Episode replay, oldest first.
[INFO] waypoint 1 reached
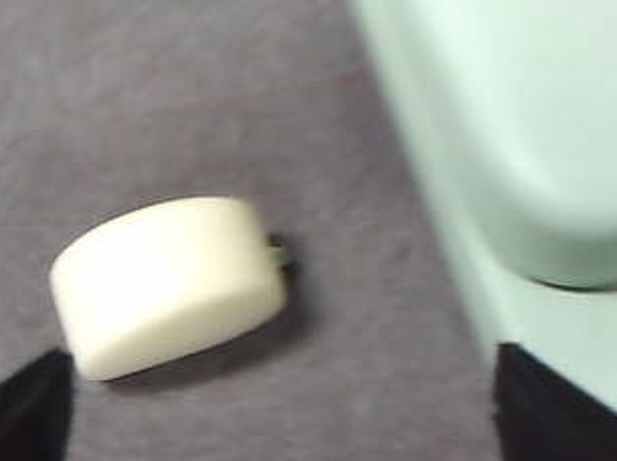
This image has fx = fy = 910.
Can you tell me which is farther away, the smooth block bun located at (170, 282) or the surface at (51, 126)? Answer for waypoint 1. The surface at (51, 126)
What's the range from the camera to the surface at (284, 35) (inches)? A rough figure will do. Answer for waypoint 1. Around 12 inches
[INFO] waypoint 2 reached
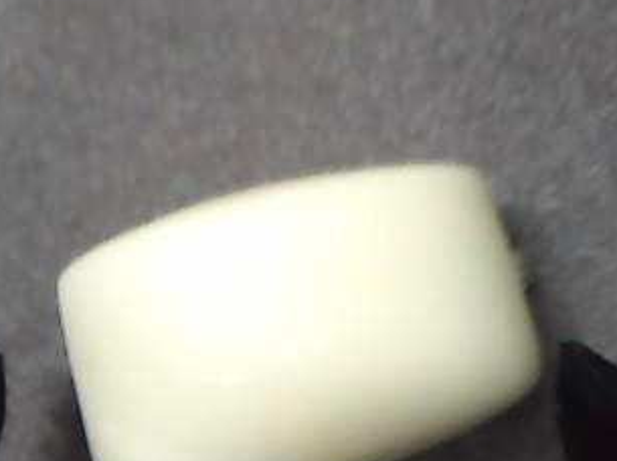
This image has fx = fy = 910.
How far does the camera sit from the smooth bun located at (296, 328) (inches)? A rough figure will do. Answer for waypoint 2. Around 4 inches
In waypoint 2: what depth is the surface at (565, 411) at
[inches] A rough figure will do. Around 5 inches
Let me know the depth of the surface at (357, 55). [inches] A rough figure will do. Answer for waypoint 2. Around 6 inches
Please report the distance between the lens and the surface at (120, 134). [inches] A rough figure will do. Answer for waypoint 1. Around 12 inches
